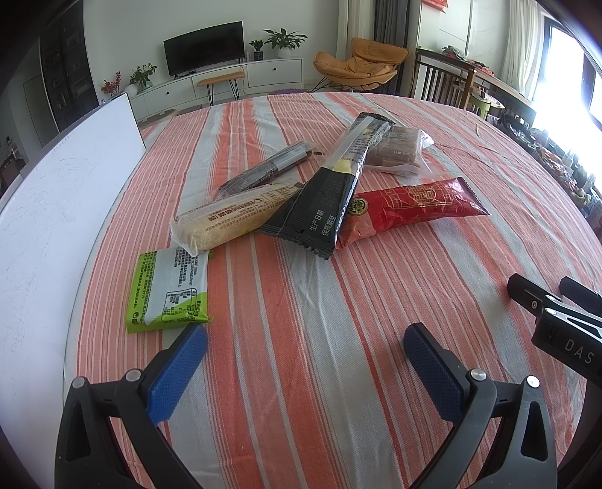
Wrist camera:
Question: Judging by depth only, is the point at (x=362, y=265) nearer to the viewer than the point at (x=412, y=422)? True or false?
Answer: False

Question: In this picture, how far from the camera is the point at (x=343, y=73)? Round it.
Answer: 132 centimeters

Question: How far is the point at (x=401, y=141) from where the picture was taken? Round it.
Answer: 19 centimeters

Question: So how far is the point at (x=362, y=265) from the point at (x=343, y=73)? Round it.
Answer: 185 centimeters

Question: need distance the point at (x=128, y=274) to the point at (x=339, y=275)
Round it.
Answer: 15 centimeters

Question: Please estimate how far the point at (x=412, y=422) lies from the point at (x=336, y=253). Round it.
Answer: 11 centimeters

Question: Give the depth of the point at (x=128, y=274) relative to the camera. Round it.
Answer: 13 centimeters

